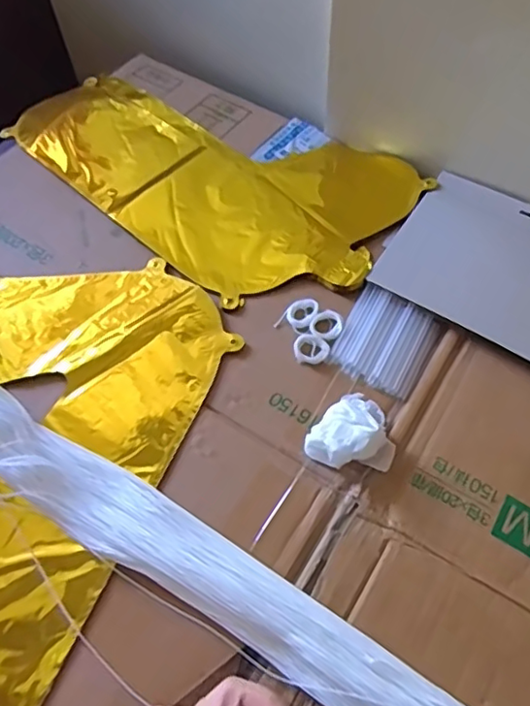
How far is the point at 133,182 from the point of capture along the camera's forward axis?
1.940ft

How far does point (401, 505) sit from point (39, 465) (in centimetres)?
25.0

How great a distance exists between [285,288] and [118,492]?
218 mm

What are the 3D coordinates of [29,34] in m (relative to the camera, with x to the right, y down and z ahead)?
(-0.366, -0.499, 0.948)

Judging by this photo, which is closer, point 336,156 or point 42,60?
point 336,156

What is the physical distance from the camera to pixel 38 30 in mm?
960

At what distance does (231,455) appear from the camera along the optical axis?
447 mm

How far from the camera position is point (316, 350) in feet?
1.584

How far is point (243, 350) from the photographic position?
1.604ft

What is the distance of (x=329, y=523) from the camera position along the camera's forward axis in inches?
16.45

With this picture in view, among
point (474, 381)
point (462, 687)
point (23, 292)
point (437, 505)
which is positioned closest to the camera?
point (462, 687)

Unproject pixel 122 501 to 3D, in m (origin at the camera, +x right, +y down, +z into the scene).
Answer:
(-0.094, 0.100, 0.413)

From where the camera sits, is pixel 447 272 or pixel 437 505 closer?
pixel 437 505

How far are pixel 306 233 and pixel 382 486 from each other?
0.243 metres

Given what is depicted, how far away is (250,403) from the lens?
1.528 ft

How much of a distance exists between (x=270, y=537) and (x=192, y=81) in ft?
1.717

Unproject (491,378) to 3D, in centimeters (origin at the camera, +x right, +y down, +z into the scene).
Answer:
(18.5, 2.1, 47.1)

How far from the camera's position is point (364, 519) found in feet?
1.369

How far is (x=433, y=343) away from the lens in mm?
488

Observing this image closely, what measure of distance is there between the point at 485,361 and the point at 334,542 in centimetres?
19.4

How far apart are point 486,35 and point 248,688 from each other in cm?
67.8

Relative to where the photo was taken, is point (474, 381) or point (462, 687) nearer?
point (462, 687)

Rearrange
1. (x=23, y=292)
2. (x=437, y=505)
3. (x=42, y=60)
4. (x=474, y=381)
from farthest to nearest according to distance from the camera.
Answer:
(x=42, y=60) > (x=23, y=292) > (x=474, y=381) > (x=437, y=505)
